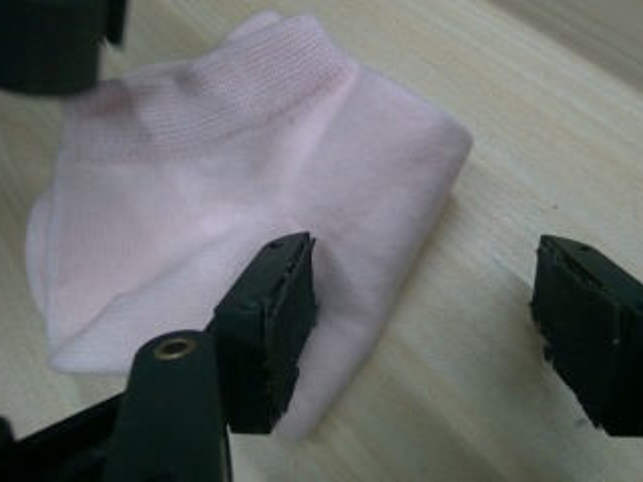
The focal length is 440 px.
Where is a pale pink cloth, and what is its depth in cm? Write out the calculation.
Pixel: (250, 145)
Opposite edges: (64, 135), (395, 296)
Size in the image = √((395 - 64)² + (296 - 135)²) = 368 px
True size ≈ 10.0 cm
Depth = focal length × true size / size in the image = 440 × 10.0 / 368 = 12.0 cm
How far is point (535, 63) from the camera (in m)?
0.140
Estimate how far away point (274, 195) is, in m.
0.105
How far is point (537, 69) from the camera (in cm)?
13.9
